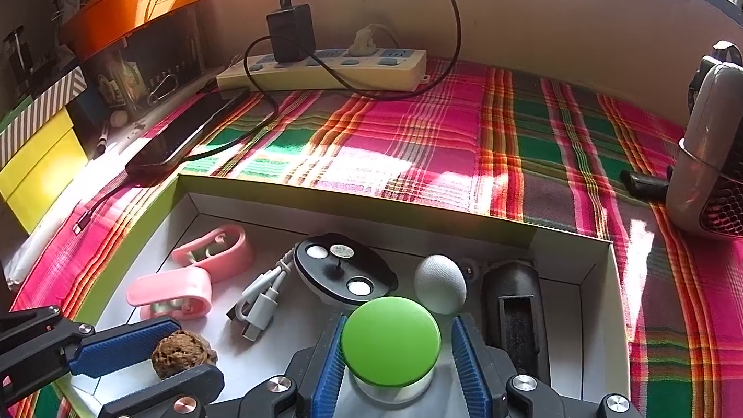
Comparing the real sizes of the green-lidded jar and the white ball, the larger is the green-lidded jar.
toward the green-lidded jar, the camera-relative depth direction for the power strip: closer
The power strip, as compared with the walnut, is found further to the right in the image.
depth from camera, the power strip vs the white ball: farther
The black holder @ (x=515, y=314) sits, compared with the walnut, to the right in the photo.
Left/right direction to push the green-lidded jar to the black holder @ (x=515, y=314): right.
